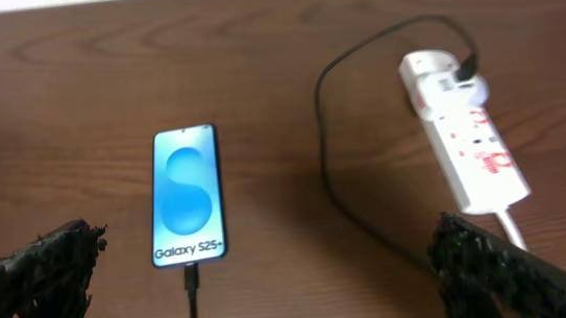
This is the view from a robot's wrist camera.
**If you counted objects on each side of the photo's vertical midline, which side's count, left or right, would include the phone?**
Left.

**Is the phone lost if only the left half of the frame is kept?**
No.

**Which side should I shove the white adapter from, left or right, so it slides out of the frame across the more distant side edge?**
Right.

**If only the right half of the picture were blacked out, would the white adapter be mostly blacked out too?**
Yes.

